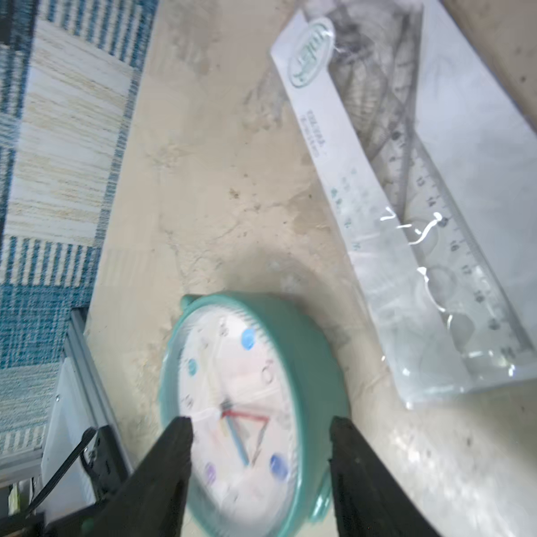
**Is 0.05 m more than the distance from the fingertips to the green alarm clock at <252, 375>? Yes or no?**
No

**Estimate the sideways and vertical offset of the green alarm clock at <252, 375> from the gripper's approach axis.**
Left: 0.006 m; down: 0.033 m

